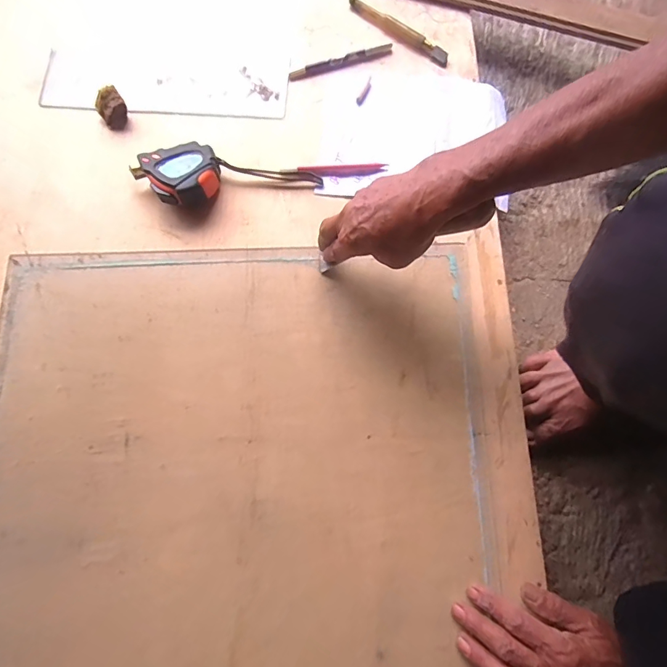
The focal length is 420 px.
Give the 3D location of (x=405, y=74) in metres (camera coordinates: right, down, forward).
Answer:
(0.095, -0.341, 0.552)

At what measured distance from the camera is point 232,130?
1.775 feet

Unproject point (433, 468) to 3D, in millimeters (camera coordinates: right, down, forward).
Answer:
(105, 143, 442)

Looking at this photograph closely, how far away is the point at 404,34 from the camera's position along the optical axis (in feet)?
1.822

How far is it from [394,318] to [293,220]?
0.171 meters

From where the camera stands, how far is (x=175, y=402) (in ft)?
1.519

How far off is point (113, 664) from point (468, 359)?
0.467m

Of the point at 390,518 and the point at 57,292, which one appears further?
the point at 57,292

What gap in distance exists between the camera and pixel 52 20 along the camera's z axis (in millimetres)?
575

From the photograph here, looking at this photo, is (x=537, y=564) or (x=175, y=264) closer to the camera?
(x=537, y=564)

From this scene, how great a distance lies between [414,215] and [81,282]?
39.3 centimetres

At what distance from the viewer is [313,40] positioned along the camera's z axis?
56.5 centimetres

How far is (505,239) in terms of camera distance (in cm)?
55.0

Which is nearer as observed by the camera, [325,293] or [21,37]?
[325,293]

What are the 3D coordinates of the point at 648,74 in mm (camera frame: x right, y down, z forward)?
(200, -164, 265)

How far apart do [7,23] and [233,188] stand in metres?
0.413

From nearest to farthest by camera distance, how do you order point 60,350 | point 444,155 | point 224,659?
point 444,155
point 224,659
point 60,350

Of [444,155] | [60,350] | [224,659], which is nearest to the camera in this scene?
[444,155]

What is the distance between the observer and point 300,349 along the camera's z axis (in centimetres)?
47.6

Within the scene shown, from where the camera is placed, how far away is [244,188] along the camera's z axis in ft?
1.716

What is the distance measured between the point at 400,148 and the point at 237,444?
40.9cm

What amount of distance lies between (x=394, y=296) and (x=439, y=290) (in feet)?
0.177

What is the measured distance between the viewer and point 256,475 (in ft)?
1.461
